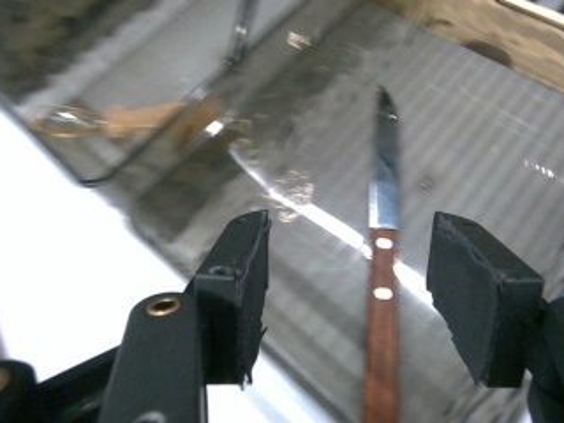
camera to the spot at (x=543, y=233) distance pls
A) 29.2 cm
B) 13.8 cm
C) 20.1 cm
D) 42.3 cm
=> C
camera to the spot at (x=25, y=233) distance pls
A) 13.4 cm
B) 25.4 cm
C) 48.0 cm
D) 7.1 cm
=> B
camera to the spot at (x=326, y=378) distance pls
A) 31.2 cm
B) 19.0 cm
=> B
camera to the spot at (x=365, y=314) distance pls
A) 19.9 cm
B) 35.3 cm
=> A
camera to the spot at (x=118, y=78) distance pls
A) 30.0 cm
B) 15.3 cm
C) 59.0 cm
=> A
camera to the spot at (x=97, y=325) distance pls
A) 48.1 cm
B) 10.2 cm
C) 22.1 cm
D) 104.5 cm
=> C
